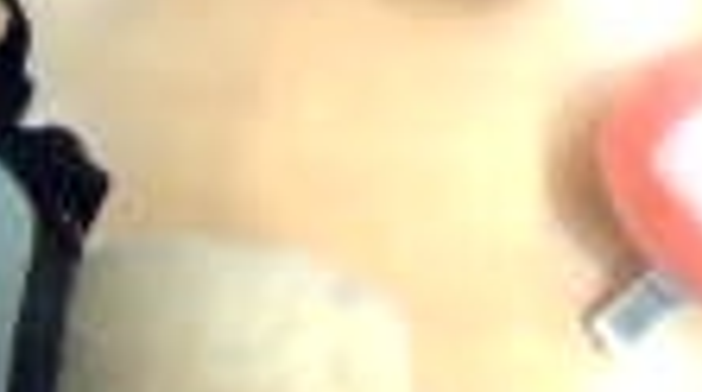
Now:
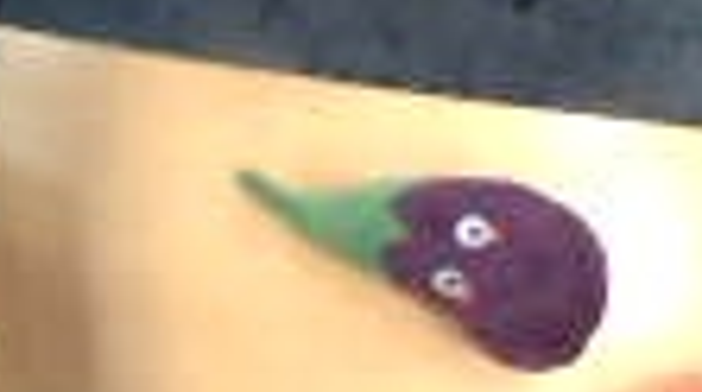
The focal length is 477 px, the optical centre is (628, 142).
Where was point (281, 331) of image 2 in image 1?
out of view
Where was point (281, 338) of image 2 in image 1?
out of view
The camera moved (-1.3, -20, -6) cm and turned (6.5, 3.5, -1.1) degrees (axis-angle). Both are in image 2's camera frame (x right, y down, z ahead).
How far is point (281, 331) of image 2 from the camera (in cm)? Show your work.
Same point in image 1: out of view, so can't triangulate
Depth by eye ≈ 22.7 cm
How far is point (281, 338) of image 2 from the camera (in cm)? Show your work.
Same point in image 1: out of view, so can't triangulate
Depth by eye ≈ 22.7 cm
